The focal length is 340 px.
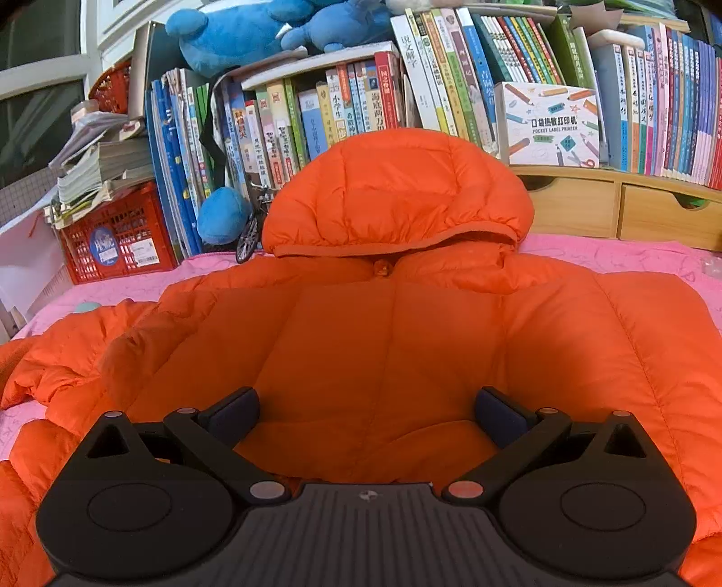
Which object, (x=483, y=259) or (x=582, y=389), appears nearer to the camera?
(x=582, y=389)

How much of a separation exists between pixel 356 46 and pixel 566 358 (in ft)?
1.33

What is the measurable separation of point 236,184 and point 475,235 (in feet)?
1.06

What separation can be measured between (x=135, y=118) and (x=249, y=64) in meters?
0.19

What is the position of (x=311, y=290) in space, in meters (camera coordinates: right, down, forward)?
(-0.039, -0.016, 0.229)

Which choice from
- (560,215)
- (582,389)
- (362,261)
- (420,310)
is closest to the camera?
(582,389)

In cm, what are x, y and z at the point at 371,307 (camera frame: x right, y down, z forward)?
(0.1, -0.3, 20.7)

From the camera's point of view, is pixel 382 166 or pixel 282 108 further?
pixel 282 108

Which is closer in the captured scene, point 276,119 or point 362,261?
point 362,261

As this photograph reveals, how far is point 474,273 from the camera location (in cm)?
21.6

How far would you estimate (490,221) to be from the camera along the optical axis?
9.71 inches

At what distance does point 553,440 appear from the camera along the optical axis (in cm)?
7.2

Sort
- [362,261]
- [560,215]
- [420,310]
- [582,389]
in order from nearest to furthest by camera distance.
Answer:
[582,389], [420,310], [362,261], [560,215]

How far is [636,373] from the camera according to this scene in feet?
0.39

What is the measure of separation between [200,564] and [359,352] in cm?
14.4

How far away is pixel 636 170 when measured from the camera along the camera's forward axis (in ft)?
0.94

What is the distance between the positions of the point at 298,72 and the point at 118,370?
14.55 inches

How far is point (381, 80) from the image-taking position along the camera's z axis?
300mm

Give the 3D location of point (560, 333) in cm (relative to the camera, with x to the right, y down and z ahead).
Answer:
(9.8, 1.0, 15.4)

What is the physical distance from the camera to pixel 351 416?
0.470ft

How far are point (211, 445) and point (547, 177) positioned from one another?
379 millimetres

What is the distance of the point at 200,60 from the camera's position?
0.32 meters

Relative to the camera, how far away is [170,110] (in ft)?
1.11
